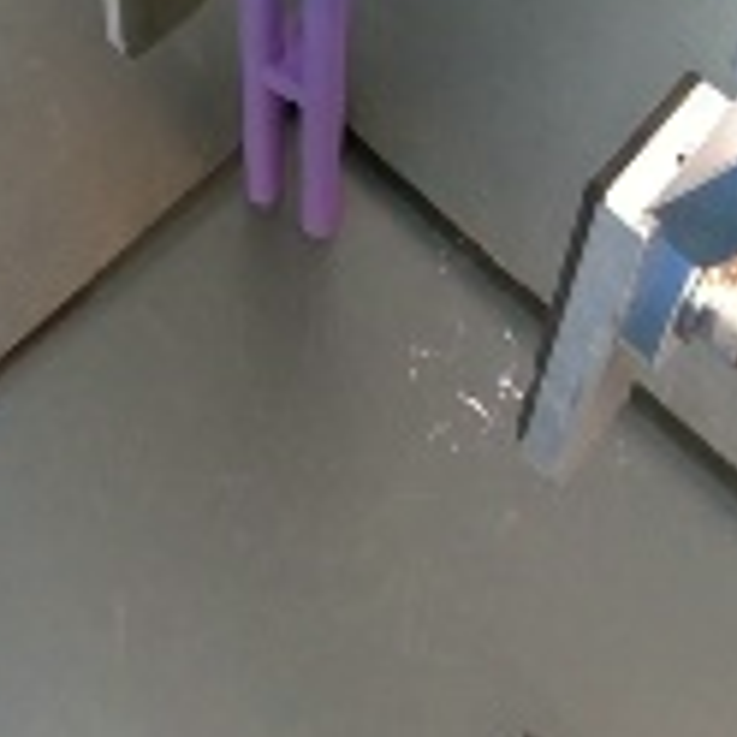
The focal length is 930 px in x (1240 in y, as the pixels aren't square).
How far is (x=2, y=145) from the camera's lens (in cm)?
33.1

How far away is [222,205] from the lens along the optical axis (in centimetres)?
38.7

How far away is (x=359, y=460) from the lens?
13.16 inches

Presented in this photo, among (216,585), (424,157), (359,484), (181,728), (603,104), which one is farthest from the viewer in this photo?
(424,157)

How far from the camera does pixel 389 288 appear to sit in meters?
0.372

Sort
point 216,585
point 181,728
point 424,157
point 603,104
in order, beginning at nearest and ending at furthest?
point 181,728 < point 216,585 < point 603,104 < point 424,157

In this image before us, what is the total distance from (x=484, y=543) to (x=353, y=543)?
45 mm

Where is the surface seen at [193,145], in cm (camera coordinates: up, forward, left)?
(6.8, 37.7, 7.2)

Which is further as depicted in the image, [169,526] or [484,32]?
[484,32]

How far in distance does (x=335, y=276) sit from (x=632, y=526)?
13.2 cm

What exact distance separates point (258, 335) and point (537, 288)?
107 mm

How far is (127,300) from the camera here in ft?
1.181

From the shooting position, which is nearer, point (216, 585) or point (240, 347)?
point (216, 585)

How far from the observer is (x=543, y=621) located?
1.020ft

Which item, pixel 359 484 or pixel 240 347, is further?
pixel 240 347

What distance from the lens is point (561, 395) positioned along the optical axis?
132mm

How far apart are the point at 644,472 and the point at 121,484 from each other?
185 millimetres

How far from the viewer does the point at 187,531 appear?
0.316 meters

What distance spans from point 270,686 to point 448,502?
0.080 m

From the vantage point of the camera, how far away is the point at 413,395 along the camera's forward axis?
1.145 feet

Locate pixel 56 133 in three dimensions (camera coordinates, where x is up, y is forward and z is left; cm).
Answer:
(6.7, 34.2, 11.8)

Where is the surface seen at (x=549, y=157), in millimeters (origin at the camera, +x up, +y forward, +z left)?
(60, 360, -68)

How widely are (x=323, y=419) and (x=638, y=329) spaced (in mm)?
227
